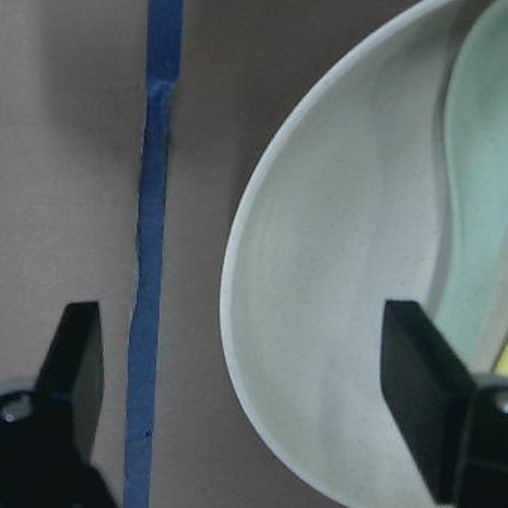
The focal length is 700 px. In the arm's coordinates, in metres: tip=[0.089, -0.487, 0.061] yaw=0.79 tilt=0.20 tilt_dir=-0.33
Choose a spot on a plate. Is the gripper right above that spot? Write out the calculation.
Plate: at (338, 232)
Spot straight below the gripper: (213, 205)
Offset right in the image: about 0.041 m
Offset up in the image: about -0.012 m
Image right, in the arm's axes = (cos(yaw), sin(yaw)) = (cos(0.79), sin(0.79)) = (0.704, 0.710)
Image up, in the arm's axes = (-sin(yaw), cos(yaw)) = (-0.710, 0.704)
Move = offset right * image right + offset up * image up = 0.041 * (0.704, 0.710) + (-0.012) * (-0.710, 0.704) = (0.037, 0.021) m
Goal = tip + move = (0.089, -0.487) + (0.037, 0.021) = (0.126, -0.466) m
Distance to move = sqrt(0.037^2 + 0.021^2) = 0.043 m
Lined up (within 0.02 m)? 0.043 >= 0.02, so no
